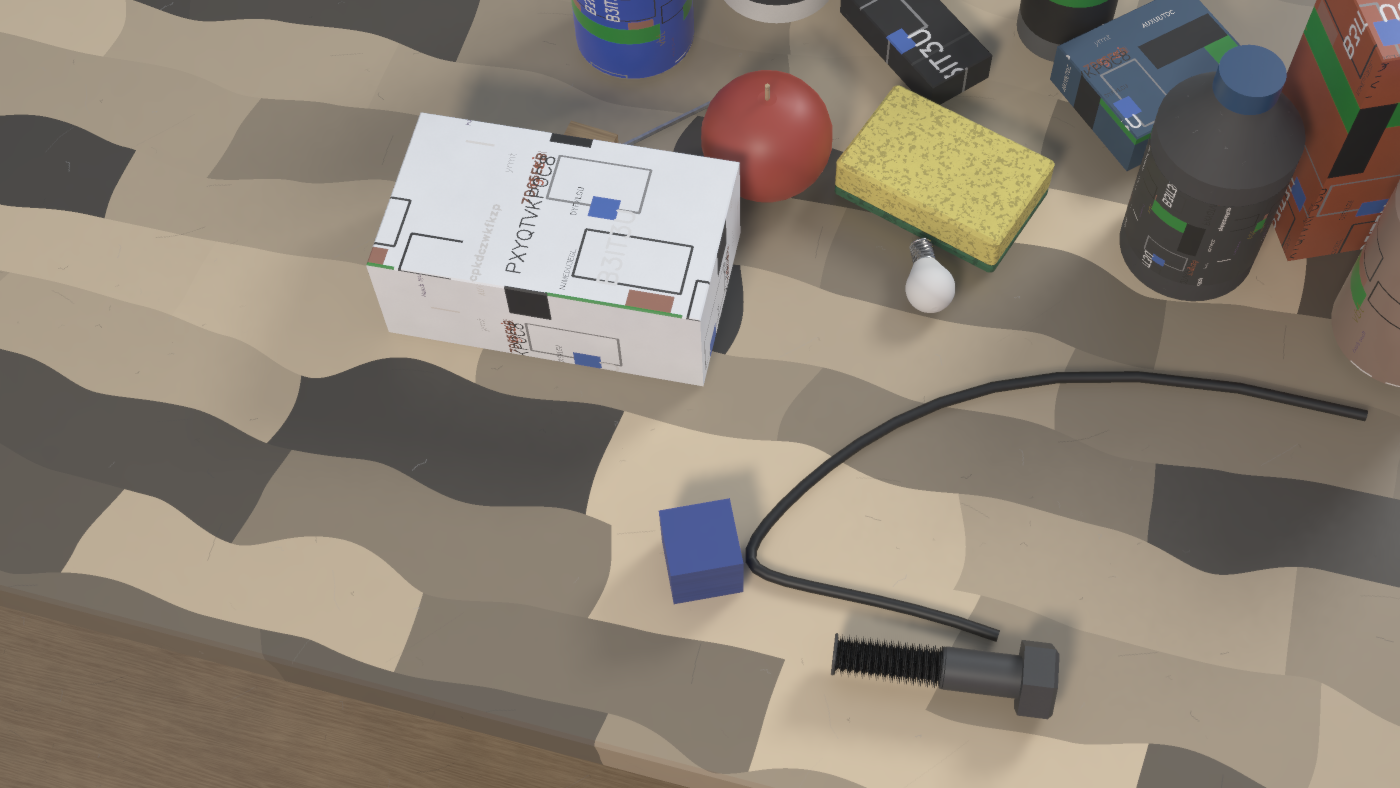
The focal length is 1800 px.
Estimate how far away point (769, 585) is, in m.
0.847
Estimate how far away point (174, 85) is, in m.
1.001
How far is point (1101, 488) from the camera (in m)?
0.867
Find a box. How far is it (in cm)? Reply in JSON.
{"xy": [558, 247], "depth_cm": 86.5}
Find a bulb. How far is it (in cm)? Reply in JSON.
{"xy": [928, 279], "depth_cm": 89.8}
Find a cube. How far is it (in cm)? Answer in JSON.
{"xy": [702, 551], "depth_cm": 82.0}
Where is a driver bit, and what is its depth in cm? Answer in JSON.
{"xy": [667, 124], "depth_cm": 97.6}
